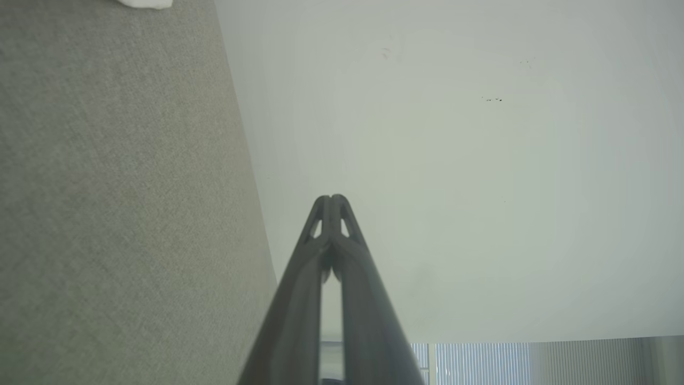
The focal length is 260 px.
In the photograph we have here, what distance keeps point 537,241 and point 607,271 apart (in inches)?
12.49

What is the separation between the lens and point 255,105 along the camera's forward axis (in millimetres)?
585

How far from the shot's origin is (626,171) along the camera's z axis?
0.614 m

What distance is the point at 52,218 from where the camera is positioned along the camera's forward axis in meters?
0.120

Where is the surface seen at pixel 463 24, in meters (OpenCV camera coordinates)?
(0.236, -0.308, 0.495)

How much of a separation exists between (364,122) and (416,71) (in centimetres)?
15.2

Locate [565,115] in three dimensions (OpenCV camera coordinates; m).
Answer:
(0.502, -0.155, 0.569)

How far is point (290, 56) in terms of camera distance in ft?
1.730

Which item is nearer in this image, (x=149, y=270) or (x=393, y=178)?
(x=149, y=270)

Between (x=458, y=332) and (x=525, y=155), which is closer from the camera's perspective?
(x=525, y=155)

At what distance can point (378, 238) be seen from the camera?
0.823 metres

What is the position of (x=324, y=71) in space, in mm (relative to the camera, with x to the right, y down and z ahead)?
(-35, -234, 544)

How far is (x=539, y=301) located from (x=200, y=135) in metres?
1.091

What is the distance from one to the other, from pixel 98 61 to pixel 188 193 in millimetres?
118

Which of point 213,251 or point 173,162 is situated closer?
point 173,162

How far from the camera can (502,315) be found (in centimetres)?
88.9

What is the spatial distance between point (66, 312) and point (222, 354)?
0.677ft

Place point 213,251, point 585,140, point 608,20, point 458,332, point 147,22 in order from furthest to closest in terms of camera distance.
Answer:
1. point 458,332
2. point 585,140
3. point 608,20
4. point 213,251
5. point 147,22

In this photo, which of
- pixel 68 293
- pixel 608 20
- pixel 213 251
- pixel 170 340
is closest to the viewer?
pixel 68 293

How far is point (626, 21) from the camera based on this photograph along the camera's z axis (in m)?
0.474

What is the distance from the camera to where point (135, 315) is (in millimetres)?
172

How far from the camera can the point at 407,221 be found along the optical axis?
0.780m

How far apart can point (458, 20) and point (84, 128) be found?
581 millimetres
